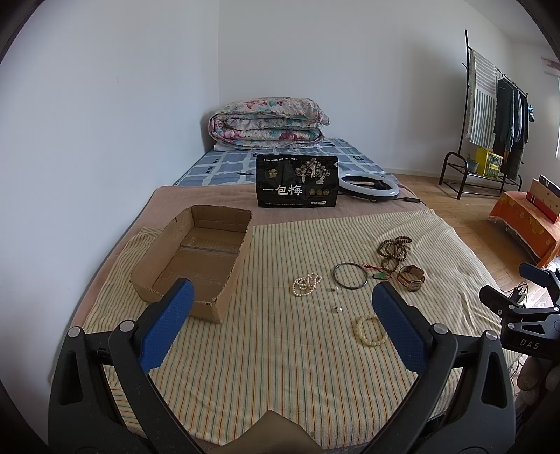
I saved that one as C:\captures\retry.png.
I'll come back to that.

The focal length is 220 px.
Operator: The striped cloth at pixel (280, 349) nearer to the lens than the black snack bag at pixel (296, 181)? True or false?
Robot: true
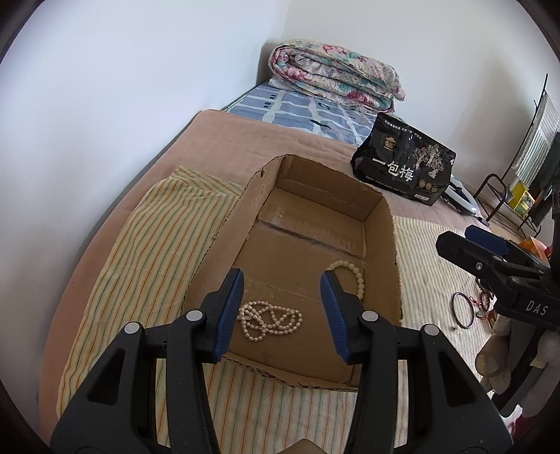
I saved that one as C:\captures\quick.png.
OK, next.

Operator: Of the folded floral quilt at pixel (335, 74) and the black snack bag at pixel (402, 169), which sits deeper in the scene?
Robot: the folded floral quilt
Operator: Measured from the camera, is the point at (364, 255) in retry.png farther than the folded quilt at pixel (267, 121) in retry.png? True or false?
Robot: false
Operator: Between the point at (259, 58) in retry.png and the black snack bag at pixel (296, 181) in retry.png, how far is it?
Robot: 55 inches
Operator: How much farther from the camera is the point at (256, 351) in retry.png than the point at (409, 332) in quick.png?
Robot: 8 inches
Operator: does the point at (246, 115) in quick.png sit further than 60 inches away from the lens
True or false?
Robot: false
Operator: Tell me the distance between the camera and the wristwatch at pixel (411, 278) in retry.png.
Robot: 15 inches
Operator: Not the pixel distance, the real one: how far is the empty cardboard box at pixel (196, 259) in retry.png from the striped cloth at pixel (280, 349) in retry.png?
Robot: 10 inches
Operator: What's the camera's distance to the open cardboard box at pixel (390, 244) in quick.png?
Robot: 9 inches
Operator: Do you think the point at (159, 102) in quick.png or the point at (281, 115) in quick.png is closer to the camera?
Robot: the point at (159, 102) in quick.png
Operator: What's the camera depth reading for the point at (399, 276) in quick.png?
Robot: 7 inches
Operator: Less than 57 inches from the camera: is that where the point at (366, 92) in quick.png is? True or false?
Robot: true
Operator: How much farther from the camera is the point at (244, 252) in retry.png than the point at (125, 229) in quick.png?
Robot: 8 inches
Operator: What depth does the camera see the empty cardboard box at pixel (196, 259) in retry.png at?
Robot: 17 inches
